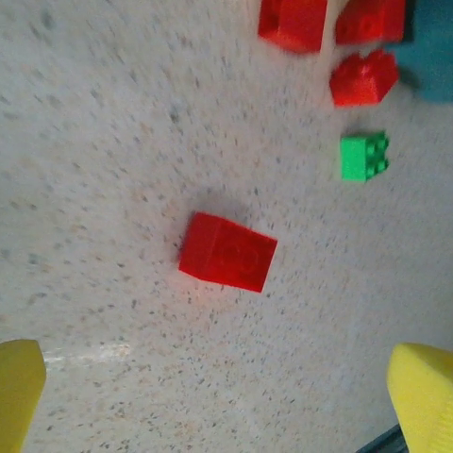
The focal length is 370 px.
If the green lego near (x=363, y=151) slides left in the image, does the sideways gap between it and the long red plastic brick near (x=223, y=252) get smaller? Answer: Yes.
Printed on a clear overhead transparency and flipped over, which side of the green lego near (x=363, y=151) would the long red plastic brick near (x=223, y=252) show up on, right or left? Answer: Right.
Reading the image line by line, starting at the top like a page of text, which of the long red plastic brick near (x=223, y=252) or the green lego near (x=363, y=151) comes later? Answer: The long red plastic brick.
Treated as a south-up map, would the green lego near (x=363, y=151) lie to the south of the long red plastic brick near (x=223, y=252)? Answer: Yes.
